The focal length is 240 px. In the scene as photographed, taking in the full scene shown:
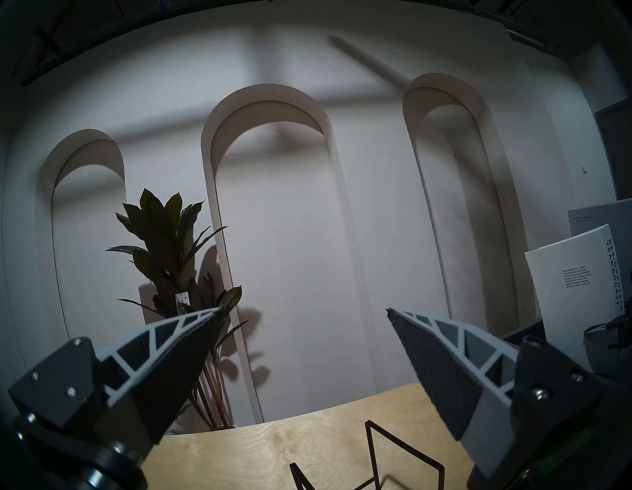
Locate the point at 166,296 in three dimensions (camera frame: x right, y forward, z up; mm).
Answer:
(-664, 1054, -243)

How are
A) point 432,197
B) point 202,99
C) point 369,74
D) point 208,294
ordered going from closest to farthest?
point 208,294 → point 202,99 → point 369,74 → point 432,197

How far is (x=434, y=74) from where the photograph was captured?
1.559 metres

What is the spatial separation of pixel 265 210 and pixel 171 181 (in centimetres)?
57.8

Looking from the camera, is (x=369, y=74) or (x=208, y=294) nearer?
(x=208, y=294)

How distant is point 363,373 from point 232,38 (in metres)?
2.419

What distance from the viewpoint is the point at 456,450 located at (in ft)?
1.014

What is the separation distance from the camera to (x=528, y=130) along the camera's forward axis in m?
1.612

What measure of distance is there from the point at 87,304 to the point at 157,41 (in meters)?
1.894

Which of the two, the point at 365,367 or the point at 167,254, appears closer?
the point at 167,254

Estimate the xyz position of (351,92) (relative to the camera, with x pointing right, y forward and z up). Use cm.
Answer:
(26.3, 146.2, 97.1)

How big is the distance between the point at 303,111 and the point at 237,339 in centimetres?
153.9

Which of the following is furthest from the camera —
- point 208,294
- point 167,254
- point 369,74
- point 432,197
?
point 432,197

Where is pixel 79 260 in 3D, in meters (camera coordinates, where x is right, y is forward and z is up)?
(-1.584, 1.389, -0.119)

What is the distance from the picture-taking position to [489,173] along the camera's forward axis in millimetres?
1736

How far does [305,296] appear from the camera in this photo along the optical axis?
1541 millimetres

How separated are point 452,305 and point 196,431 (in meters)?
1.866

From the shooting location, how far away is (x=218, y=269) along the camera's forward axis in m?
1.308

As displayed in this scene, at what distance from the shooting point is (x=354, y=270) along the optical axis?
1.564 m

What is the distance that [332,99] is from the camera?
4.742ft

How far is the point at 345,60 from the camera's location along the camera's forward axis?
1.476m

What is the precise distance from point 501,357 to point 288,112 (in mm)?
1813

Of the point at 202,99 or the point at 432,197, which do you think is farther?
the point at 432,197
